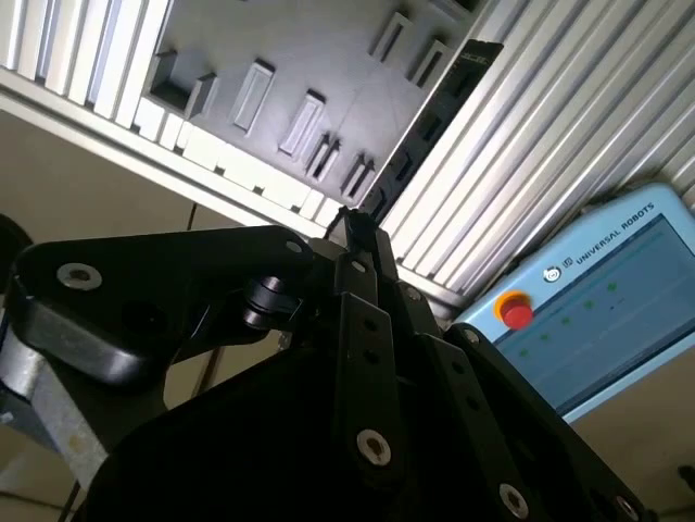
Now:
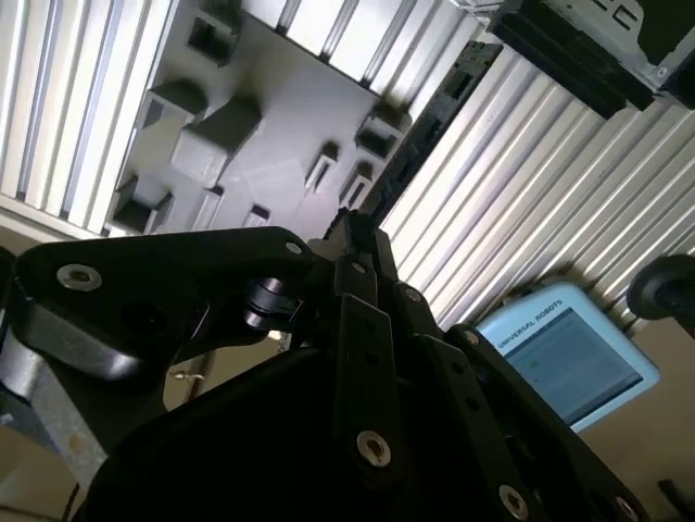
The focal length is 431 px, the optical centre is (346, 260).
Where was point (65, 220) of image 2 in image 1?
[91, 110]
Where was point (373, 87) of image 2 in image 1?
out of view
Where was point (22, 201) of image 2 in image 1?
[41, 86]
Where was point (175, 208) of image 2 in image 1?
[217, 95]
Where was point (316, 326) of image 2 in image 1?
on the gripper
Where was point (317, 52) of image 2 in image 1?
out of view
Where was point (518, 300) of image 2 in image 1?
[600, 207]
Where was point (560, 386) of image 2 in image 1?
[639, 314]
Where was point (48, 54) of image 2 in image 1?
out of view
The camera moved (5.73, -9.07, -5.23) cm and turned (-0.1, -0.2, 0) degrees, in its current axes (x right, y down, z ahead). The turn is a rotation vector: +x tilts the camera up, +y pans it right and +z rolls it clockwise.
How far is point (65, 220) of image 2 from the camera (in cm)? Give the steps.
Match in image 1: (91, 110)
Lens distortion: small
Without the rotation = (91, 110) rotated by (0.1, 0.2, 0) degrees = (93, 109)
Shift in y = 109 − 220 = -111 px
Pixels from centre = 109 − 260 = -151 px
Depth = (focal length × move down − pixels from centre × move ahead) / shift = (431 × (-9.07) − (-151) × (-5.23)) / (-111) = (-3909.17 − 789.73) / (-111) = -4698.9 / (-111) = 42.3 cm
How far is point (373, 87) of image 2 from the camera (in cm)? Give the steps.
Match in image 1: out of view, so can't triangulate
Estimated depth ≈ 36.2 cm
